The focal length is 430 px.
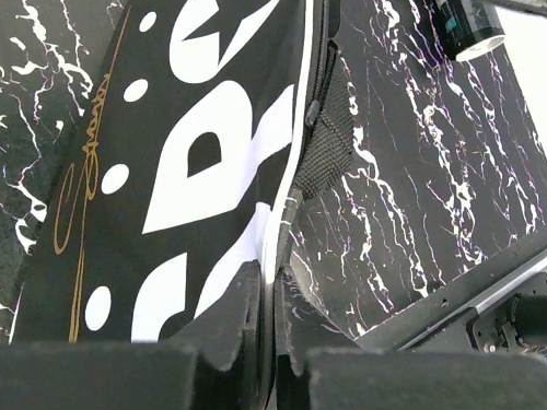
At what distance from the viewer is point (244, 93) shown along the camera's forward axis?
0.603 feet

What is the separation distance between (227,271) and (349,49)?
1.396 feet

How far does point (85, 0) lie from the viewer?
35.4cm

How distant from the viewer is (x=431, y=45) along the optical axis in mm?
596

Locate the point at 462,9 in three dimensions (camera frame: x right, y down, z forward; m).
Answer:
(0.256, -0.265, 0.581)

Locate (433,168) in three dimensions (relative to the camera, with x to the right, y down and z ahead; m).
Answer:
(0.202, -0.045, 0.539)

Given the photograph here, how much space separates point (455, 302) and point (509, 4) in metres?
0.357

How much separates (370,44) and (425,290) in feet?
0.997

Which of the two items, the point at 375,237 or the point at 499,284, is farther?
the point at 499,284

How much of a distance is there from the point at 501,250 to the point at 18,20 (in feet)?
1.985

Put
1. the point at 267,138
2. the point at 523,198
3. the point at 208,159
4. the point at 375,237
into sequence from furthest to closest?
the point at 523,198 > the point at 375,237 > the point at 208,159 > the point at 267,138

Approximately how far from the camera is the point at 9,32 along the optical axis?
1.045ft

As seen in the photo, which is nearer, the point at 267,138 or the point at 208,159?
the point at 267,138

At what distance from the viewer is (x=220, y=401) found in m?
0.048

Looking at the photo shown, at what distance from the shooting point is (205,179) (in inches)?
7.16

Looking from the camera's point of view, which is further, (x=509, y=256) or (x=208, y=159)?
(x=509, y=256)

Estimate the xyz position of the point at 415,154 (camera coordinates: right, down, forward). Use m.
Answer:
(0.175, -0.062, 0.527)

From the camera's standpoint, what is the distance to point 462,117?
1.955ft

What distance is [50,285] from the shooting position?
10.16 inches

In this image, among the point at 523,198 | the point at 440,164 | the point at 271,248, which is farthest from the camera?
the point at 523,198

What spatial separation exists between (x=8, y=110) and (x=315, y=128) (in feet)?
0.869

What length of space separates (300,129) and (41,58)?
0.277 meters

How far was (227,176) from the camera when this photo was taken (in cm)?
17.3
